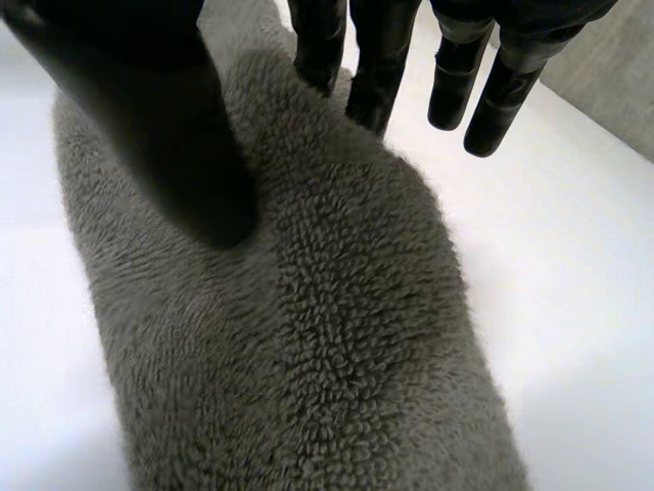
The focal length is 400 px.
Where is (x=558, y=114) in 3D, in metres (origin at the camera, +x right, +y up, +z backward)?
(0.332, 0.181, -0.564)

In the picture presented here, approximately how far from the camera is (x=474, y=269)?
35.9 centimetres

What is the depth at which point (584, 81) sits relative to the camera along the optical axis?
23.37 inches

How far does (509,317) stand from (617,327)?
99 millimetres

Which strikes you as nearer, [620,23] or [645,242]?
[645,242]

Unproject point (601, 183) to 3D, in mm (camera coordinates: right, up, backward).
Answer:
(328, 69, -471)

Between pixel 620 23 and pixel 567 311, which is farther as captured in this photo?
pixel 620 23

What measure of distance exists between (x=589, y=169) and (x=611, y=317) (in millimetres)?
217

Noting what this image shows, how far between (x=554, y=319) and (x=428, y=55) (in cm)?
41.9

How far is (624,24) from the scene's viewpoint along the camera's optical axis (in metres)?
0.544

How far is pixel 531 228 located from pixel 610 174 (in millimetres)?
184

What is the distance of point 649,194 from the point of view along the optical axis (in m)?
0.480

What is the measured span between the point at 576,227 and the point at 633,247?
60mm

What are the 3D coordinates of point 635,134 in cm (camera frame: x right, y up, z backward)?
(43.6, 15.1, -55.8)

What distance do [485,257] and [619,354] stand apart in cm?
12.9

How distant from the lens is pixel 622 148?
0.542 meters

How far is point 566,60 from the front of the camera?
0.607m

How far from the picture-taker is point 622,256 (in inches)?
15.74

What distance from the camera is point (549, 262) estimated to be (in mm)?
377

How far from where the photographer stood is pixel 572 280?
1.210 feet

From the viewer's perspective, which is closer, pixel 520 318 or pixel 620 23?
pixel 520 318
